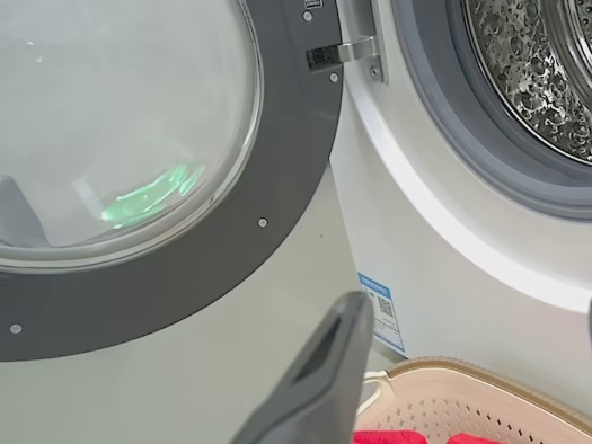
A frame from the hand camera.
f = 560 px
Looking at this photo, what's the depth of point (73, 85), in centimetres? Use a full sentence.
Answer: Along the camera's viewing axis, point (73, 85) is 44.7 centimetres out.
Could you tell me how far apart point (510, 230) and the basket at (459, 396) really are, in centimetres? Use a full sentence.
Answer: Between point (510, 230) and the basket at (459, 396), the distance is 17.3 centimetres.
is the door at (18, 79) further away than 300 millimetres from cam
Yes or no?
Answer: Yes
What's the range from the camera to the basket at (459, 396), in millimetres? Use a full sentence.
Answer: Relative to the camera, the basket at (459, 396) sits at a depth of 514 millimetres.
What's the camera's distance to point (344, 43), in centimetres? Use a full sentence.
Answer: Point (344, 43) lies at roughly 55.1 centimetres from the camera.
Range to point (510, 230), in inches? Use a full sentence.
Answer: Point (510, 230) appears at a camera distance of 18.8 inches.
